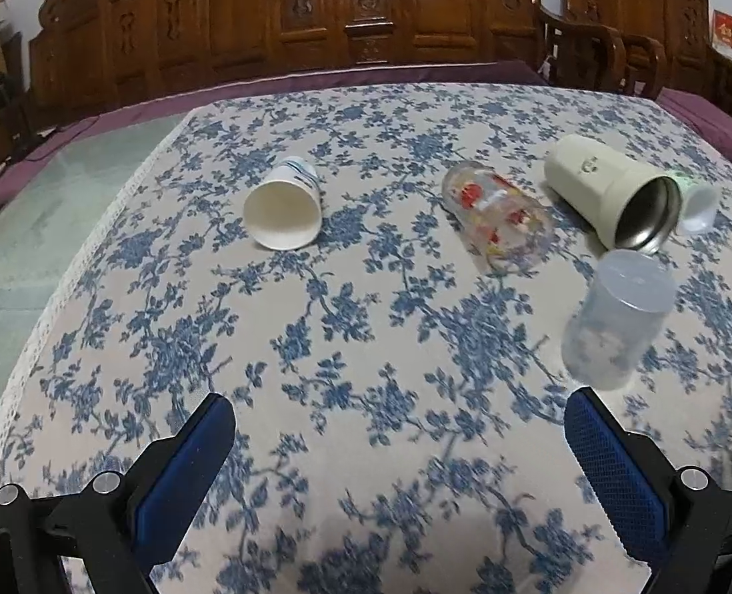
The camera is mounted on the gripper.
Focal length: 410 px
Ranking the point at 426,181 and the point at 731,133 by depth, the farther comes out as the point at 731,133.
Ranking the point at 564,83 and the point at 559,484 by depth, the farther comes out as the point at 564,83.
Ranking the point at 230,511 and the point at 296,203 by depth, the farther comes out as the point at 296,203.
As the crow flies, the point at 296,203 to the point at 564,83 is 102.2 cm.
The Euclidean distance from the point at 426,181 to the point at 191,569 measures 41.9 cm.
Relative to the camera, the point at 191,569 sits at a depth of 18.3 cm.
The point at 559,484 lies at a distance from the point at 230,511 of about 19.4 cm.
